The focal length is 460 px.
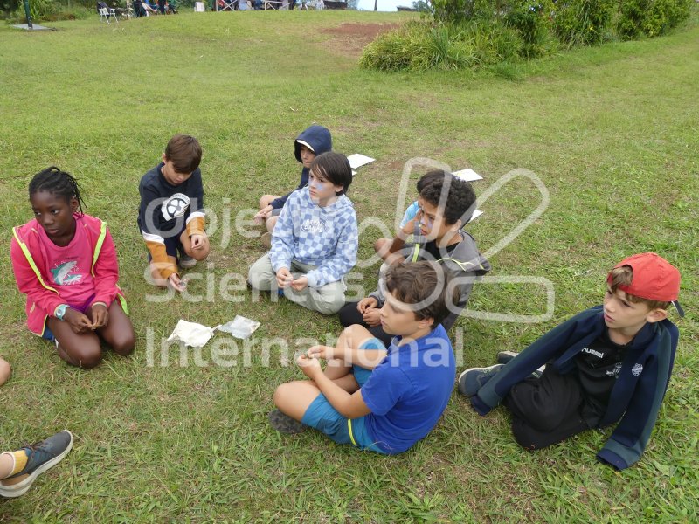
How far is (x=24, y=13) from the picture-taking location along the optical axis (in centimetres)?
1716

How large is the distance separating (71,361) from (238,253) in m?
1.49

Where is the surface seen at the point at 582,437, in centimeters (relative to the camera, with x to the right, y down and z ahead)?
(120, 91, 238)

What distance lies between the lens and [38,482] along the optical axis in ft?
6.55

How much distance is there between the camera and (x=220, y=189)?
455cm

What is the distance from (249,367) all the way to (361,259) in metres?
1.38

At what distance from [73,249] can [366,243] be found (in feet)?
7.13

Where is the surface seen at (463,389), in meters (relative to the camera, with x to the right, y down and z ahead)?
(0.64, 0.71, 2.56)

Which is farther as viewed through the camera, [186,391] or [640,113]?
[640,113]

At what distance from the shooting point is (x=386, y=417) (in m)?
2.08

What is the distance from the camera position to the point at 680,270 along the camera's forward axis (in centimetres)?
363

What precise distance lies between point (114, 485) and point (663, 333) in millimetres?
2546

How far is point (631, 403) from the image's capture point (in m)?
2.21

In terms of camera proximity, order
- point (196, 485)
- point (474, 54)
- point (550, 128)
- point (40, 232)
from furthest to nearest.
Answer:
point (474, 54) → point (550, 128) → point (40, 232) → point (196, 485)

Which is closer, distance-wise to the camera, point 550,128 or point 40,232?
point 40,232

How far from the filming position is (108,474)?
6.75 ft

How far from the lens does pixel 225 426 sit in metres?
2.30

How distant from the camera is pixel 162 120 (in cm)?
621

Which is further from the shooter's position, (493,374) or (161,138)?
(161,138)

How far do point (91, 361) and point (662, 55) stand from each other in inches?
513

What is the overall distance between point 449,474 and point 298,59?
10.9 metres

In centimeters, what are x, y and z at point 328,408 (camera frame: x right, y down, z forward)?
(-10, 68, 215)

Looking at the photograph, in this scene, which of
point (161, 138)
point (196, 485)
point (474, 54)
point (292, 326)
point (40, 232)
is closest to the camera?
point (196, 485)
